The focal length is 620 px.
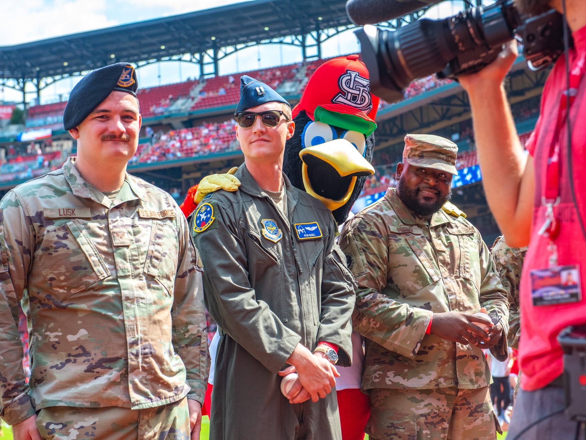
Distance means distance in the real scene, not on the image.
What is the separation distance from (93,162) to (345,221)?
1593 mm

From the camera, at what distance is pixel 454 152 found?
339cm

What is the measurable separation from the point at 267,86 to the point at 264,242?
849 millimetres

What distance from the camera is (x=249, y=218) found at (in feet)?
9.01

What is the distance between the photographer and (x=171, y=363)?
2403 millimetres

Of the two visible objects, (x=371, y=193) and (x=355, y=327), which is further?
(x=371, y=193)

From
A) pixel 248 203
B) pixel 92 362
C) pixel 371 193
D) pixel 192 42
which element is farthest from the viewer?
pixel 192 42

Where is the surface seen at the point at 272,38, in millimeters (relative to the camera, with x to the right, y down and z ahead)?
(-956, -8591, 29293)

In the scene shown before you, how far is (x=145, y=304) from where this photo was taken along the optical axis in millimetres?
2341

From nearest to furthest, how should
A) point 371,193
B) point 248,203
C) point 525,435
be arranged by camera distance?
point 525,435
point 248,203
point 371,193

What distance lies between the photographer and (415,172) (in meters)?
3.35

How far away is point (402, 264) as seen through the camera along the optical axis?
315 centimetres

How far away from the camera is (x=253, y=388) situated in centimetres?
258

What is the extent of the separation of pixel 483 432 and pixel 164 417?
162cm

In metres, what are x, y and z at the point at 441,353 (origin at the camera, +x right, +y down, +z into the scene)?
(0.73, 0.65, 3.02)

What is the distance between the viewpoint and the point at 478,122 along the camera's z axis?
136 centimetres

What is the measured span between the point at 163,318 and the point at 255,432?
607mm

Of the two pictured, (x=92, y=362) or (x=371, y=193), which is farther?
(x=371, y=193)

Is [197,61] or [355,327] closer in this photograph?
[355,327]

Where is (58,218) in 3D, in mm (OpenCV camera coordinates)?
(-861, -7, 2292)

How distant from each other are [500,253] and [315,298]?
4.95 ft

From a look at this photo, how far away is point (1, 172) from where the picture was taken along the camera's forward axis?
30.4 meters

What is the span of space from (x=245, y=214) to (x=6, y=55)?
34099mm
